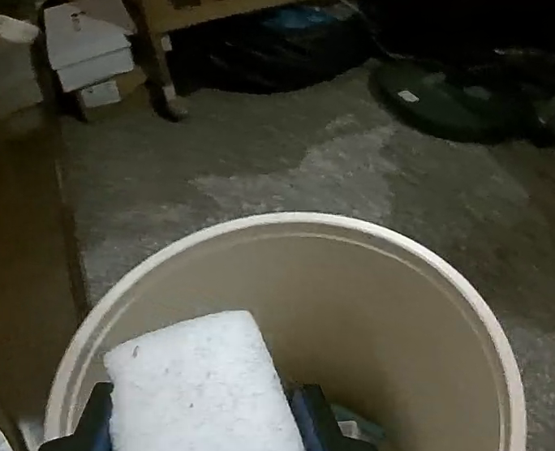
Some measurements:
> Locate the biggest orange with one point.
Not in frame
> Give me the range from the camera to the white foam block located at column 209, row 427. Report lengths in centimetres.
9.2
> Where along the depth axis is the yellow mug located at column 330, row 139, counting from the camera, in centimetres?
Yellow mug not found
